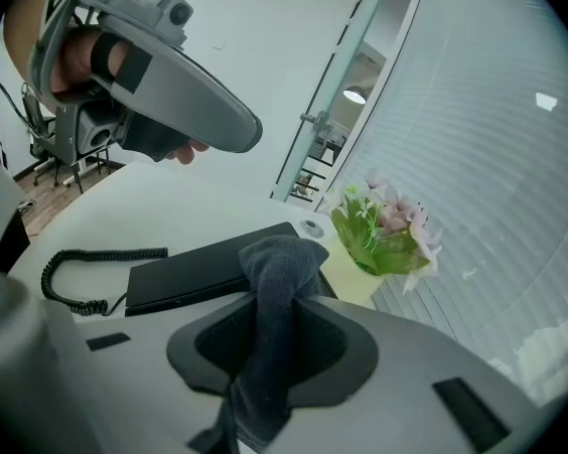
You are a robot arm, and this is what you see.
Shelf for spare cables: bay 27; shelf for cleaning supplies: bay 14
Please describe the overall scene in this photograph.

The photograph shows an indoor room that resembles an office, with a white table in front of pale walls and window blinds. A gripper in the foreground holds dark fabric, while a black device with a coiled cord and a pale yellow pot of pink flowers rest on the table. At the upper left, a hand is operating another grey gripper device.

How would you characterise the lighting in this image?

The scene is brightly and fairly evenly lit.

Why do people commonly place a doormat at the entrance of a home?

A doormat allows people to wipe dirt and moisture from their shoes before entering.

What's the distance to the dark grey cloth near [278, 260] from the camera position? Measure in inches. Return JSON.

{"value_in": 4.2}

Is the black desk phone near [196, 269] or the pale yellow pot near [350, 275] the nearer one? Return JSON.

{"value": "black desk phone"}

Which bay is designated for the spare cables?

The spare cables are designated for bay 27.

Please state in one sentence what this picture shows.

A gripper holds a dark grey piece of fabric above a white table, with a black device, a coiled cord and a pot of flowers beyond it.

